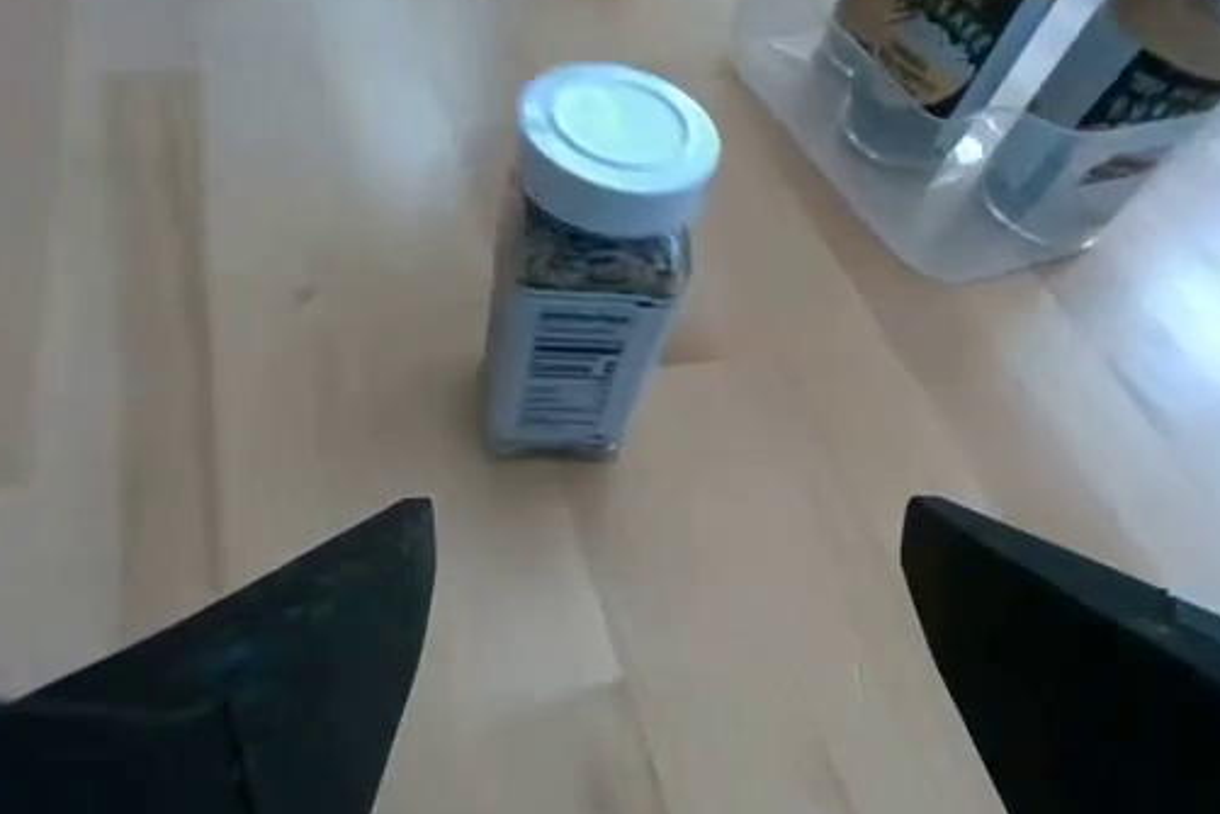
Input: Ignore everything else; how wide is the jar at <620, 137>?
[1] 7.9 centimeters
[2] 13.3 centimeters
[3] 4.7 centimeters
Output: 3
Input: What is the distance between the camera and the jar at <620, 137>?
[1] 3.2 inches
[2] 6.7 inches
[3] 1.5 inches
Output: 2
